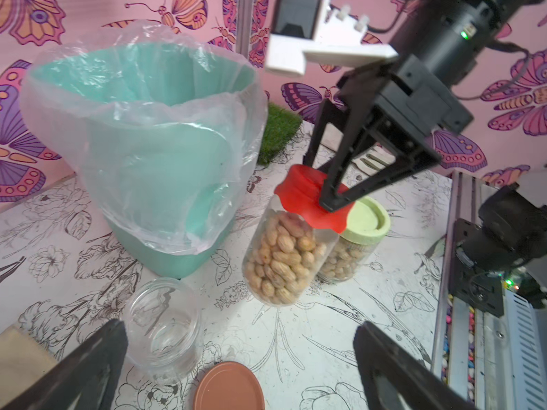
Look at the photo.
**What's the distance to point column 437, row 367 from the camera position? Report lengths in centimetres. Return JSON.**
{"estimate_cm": 36.1}

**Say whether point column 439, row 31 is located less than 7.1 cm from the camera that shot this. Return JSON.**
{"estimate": false}

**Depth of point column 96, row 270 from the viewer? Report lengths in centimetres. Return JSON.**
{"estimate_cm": 34.2}

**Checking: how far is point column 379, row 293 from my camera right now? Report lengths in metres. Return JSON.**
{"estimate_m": 0.417}

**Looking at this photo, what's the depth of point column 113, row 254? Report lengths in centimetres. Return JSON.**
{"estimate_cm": 36.5}

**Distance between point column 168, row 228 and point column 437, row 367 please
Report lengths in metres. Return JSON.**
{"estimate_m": 0.402}

